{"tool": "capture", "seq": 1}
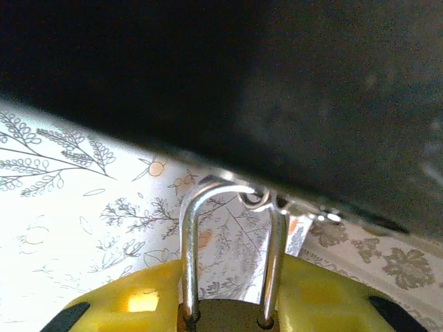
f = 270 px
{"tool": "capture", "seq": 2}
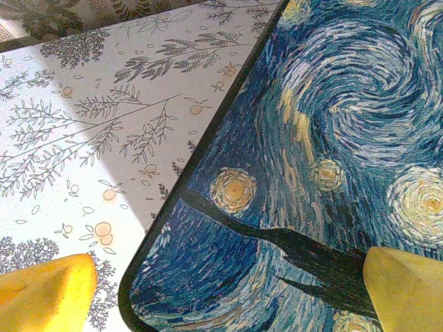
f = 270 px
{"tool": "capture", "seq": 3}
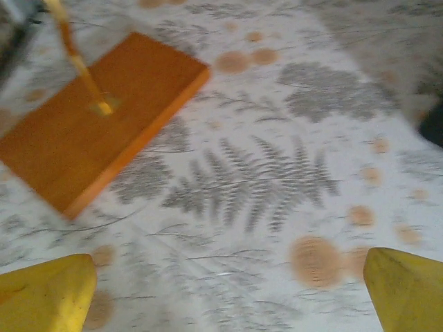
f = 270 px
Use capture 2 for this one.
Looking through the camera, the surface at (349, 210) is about 10.7 centimetres away.
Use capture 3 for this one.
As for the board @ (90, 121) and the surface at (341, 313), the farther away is the board @ (90, 121).
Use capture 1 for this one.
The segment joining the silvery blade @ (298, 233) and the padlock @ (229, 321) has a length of 38.7 centimetres.
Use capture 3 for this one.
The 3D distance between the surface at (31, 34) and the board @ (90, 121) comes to 23.1 centimetres.
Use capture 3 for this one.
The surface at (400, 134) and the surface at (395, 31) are 16.3 centimetres apart.
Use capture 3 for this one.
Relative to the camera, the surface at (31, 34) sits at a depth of 38.5 centimetres.
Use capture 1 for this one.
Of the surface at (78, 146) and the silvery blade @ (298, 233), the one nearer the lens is the surface at (78, 146).
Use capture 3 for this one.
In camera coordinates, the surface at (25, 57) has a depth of 35.3 centimetres.
